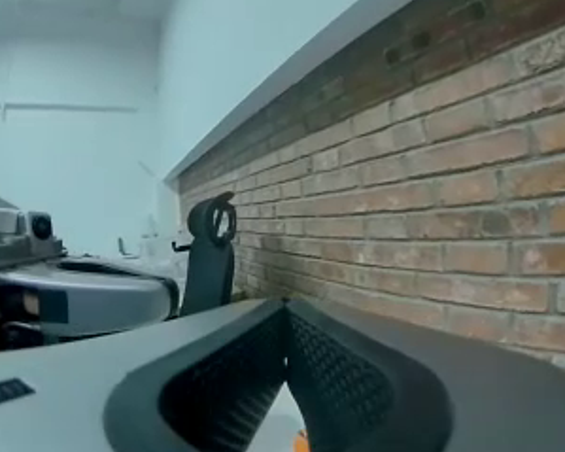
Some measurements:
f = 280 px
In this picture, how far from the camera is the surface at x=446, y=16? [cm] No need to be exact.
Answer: 37 cm.
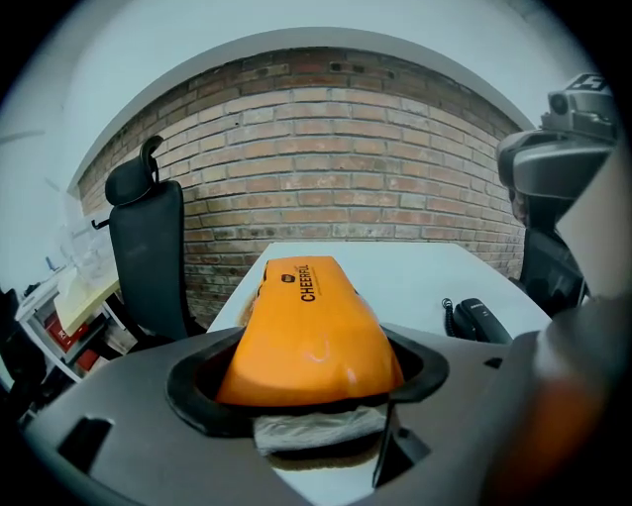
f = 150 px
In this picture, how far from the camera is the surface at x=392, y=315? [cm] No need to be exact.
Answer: 25 cm.
